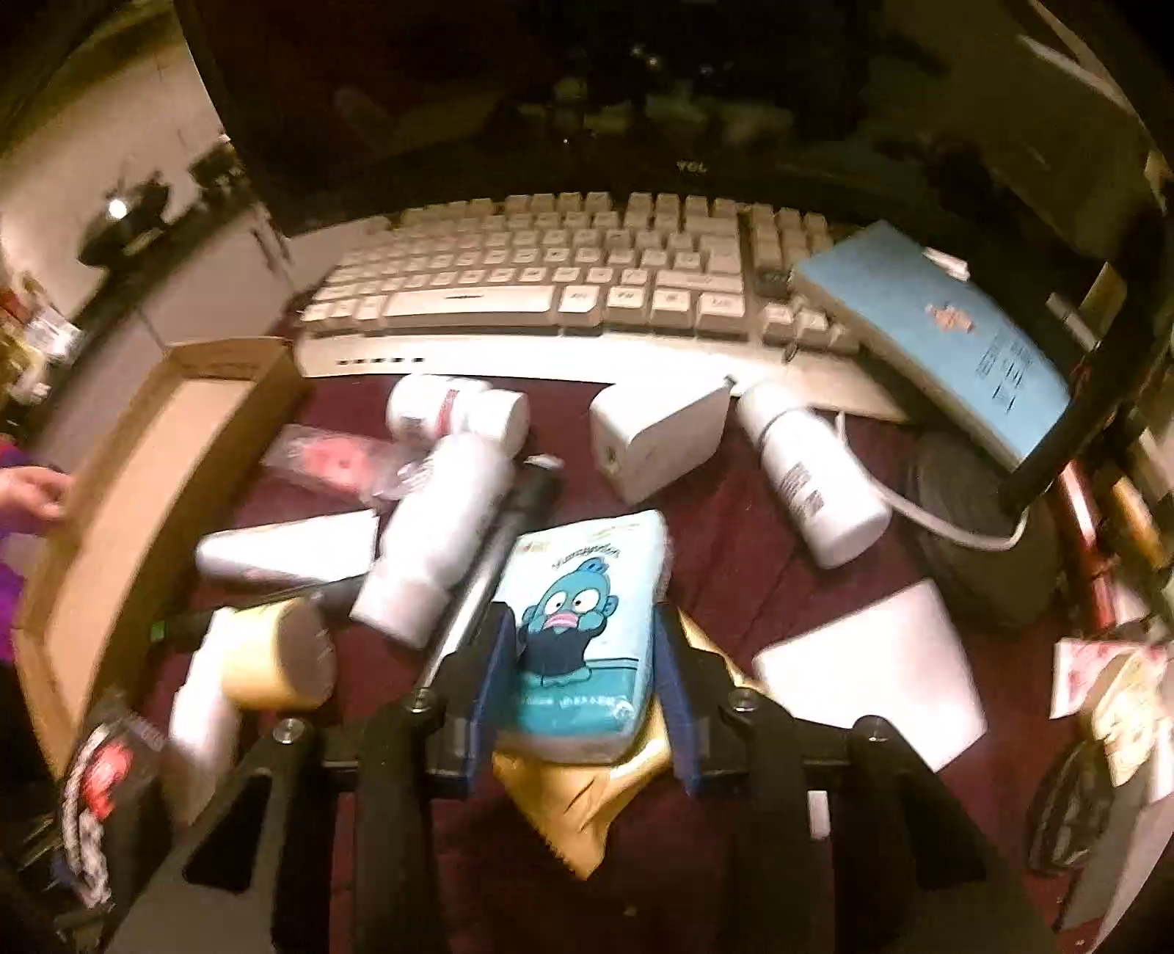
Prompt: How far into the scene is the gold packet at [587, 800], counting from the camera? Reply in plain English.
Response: Measured from the camera, the gold packet at [587, 800] is 10.1 centimeters away.

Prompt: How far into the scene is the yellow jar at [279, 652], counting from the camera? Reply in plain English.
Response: Measured from the camera, the yellow jar at [279, 652] is 11.8 centimeters away.

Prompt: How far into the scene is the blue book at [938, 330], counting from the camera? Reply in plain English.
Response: Measured from the camera, the blue book at [938, 330] is 16.8 centimeters away.

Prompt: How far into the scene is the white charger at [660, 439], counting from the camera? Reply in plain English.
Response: Measured from the camera, the white charger at [660, 439] is 15.6 centimeters away.

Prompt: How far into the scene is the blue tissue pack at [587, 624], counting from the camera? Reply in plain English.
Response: Measured from the camera, the blue tissue pack at [587, 624] is 11.5 centimeters away.

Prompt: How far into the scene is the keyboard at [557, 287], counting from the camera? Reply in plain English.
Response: Measured from the camera, the keyboard at [557, 287] is 22.5 centimeters away.

